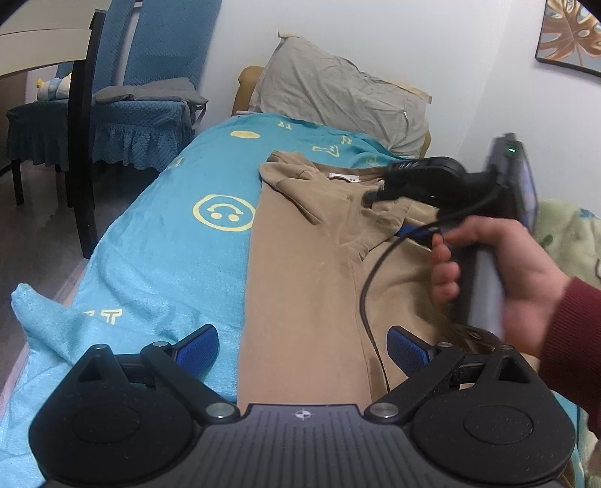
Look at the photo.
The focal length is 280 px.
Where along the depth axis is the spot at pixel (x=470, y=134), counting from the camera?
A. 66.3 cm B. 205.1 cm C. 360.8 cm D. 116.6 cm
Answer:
D. 116.6 cm
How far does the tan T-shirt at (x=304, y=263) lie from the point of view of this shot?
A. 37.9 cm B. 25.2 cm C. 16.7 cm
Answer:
B. 25.2 cm
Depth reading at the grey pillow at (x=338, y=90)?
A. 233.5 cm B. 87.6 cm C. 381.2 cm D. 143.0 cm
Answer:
B. 87.6 cm
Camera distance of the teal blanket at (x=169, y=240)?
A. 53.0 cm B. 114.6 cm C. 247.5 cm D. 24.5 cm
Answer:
D. 24.5 cm
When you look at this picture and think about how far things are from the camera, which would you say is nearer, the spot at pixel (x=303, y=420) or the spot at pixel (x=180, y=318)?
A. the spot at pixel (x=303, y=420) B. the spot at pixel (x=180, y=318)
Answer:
A. the spot at pixel (x=303, y=420)
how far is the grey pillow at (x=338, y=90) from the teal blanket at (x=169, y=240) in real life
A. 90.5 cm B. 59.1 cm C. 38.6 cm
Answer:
A. 90.5 cm
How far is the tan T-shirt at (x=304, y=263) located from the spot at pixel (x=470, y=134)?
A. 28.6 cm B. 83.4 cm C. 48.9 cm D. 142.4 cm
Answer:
D. 142.4 cm
